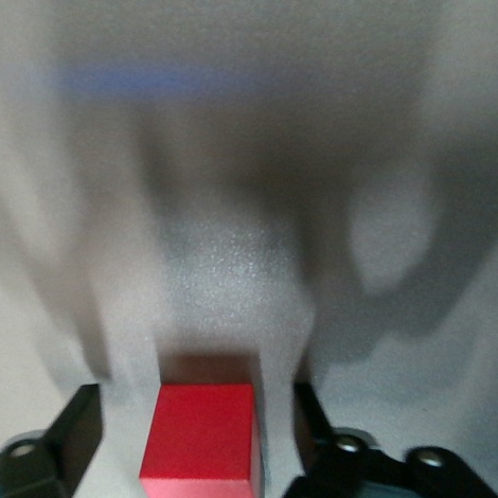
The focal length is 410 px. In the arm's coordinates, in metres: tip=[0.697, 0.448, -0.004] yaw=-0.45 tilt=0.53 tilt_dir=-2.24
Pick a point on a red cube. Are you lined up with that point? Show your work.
Red cube: pixel (202, 452)
Spot straight below the gripper: (199, 390)
Error right in the image ≈ 0.007 m
Error up in the image ≈ 0.013 m (measured in the arm's xy plane; from this camera angle, the point appears below the landing spot)
Image right, in the arm's axes = (cos(yaw), sin(yaw)) = (cos(-0.45), sin(-0.45)) = (0.900, -0.435)
Image up, in the arm's axes = (-sin(yaw), cos(yaw)) = (0.435, 0.900)
Move = error right × image right + error up × image up = 0.007 × (0.900, -0.435) + 0.013 × (0.435, 0.900) = (0.012, 0.009) m
Goal = tip + move = (0.697, 0.448) + (0.012, 0.009) = (0.709, 0.457) m
Length of the move = √(0.012² + 0.009²) = 0.015 m
Lined up (within 0.02 m)? 0.015 < 0.02, so yes
